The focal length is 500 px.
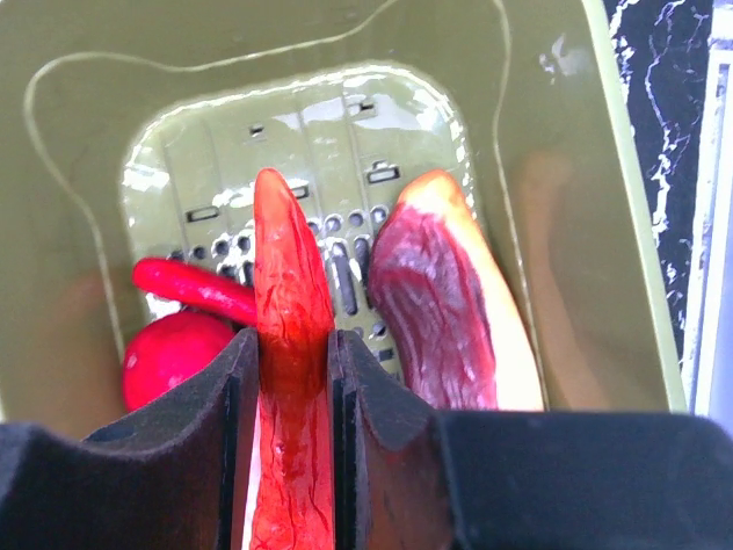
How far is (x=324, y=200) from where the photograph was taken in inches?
13.56

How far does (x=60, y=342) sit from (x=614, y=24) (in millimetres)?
412

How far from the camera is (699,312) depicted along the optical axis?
15.18 inches

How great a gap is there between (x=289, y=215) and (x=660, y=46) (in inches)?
14.11

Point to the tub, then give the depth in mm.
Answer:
[6, 230], 215 mm

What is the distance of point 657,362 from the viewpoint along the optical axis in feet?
0.703

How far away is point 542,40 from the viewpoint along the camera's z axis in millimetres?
234

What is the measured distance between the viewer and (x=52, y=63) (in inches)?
8.98

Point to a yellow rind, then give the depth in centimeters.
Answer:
[445, 299], 31.7 centimeters

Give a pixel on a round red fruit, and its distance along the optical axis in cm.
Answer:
(172, 352), 27.1 cm

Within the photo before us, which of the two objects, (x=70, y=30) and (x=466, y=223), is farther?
(x=466, y=223)

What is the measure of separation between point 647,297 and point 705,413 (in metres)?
0.239

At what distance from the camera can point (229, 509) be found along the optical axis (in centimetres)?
7.9

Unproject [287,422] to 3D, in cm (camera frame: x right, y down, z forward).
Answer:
(-2.1, 3.9, 13.2)

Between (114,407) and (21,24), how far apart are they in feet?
0.644

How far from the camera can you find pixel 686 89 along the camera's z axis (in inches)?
14.85

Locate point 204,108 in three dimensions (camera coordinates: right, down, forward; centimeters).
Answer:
(-11.1, -11.3, 33.5)

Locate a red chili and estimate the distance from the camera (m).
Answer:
[191,287], 0.310 m

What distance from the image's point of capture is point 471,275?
0.322 metres

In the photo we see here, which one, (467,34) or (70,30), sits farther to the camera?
(467,34)

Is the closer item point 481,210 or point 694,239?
point 481,210
